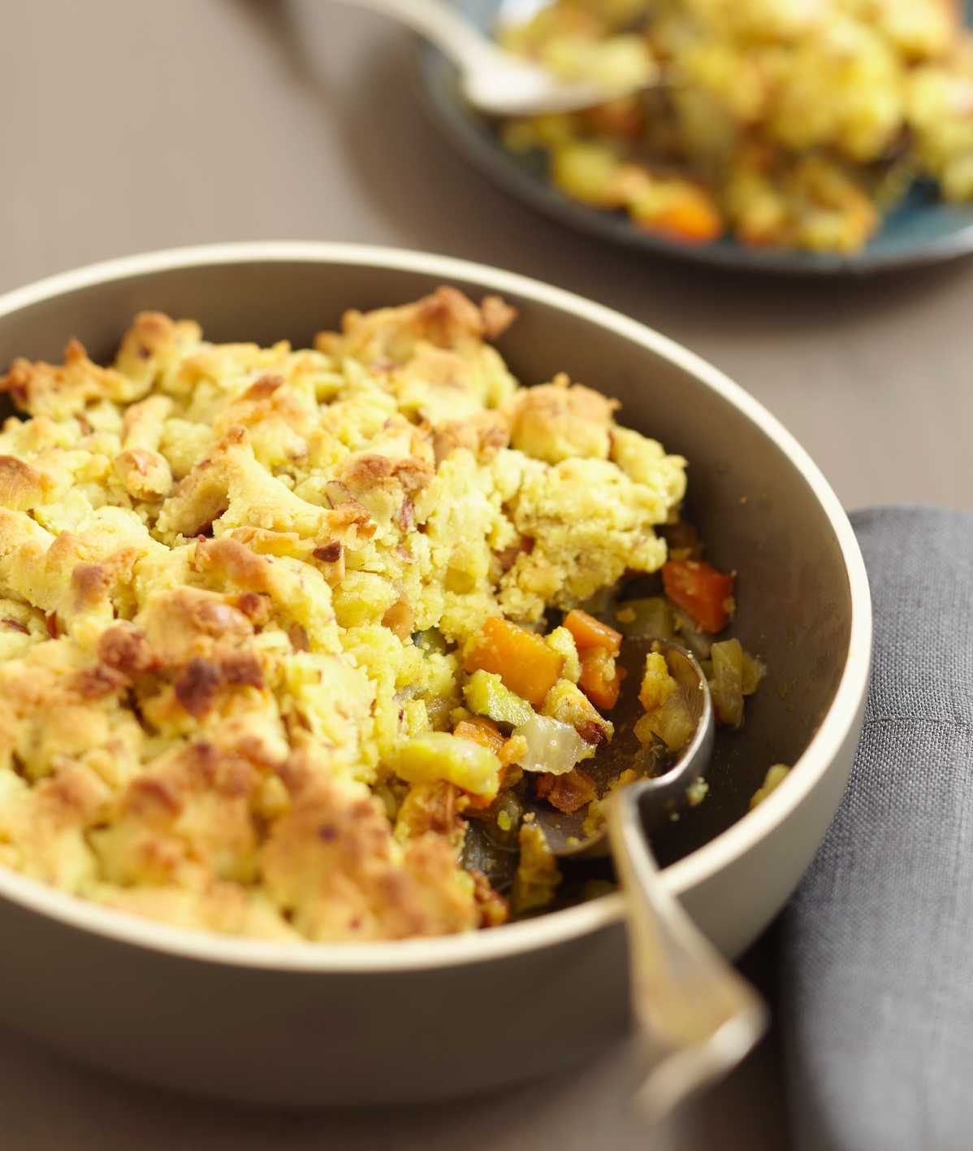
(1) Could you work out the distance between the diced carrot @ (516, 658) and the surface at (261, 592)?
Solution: about 70 mm
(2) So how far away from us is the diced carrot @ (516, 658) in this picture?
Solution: about 492 mm
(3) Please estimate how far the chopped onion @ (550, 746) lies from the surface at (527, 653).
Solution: about 25 mm
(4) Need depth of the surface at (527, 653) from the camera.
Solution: about 492 mm
